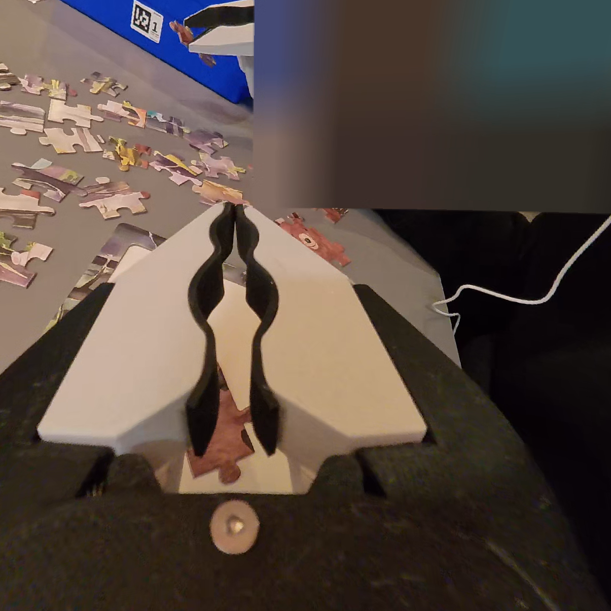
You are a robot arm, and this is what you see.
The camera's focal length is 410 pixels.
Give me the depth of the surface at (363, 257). Around 34.5cm.
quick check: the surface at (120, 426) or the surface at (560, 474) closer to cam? The surface at (120, 426) is closer.
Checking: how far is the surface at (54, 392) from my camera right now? Somewhere near 6.7cm.
